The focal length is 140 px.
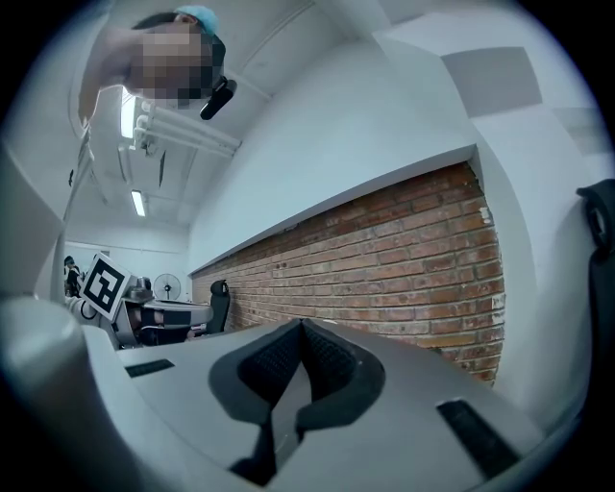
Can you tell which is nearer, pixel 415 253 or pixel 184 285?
pixel 415 253

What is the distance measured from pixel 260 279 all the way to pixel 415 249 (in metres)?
1.045

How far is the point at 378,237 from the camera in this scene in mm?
587

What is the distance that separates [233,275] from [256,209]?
894 millimetres

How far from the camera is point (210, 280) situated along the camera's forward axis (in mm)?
2117

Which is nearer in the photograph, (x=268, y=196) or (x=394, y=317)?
(x=394, y=317)

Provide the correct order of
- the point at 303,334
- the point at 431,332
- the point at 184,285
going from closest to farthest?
the point at 303,334 < the point at 431,332 < the point at 184,285

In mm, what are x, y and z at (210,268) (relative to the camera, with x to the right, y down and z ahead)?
(-1583, 363, 2150)

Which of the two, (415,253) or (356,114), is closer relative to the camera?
(415,253)

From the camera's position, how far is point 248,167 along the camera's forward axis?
123.8 centimetres

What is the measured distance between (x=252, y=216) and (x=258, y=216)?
0.086m

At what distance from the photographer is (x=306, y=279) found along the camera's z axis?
82.1cm

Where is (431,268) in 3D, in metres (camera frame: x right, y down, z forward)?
(0.464, 0.081, 0.437)

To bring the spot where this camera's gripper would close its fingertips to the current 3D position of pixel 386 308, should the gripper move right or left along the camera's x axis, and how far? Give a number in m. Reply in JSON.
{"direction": "right", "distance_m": 0.337}

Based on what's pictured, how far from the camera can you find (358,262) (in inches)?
24.87

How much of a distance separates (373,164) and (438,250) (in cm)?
40.4

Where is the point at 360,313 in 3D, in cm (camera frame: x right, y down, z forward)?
(24.3, 29.9, 59.3)

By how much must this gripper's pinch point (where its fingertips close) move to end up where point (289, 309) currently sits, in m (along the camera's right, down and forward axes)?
(-0.099, 0.350, 0.773)

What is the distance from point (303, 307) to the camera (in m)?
0.811

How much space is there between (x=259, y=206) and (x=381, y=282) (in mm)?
883

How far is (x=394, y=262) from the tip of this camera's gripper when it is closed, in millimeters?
560

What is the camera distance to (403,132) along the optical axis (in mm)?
407

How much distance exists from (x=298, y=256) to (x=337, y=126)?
2.475 ft

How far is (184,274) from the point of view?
3.461 metres

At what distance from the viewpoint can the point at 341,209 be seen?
71.8 centimetres

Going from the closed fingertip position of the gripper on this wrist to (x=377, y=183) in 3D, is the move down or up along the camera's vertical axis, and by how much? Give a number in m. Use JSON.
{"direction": "up", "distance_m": 0.302}

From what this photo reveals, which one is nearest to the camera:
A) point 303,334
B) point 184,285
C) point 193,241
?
point 303,334
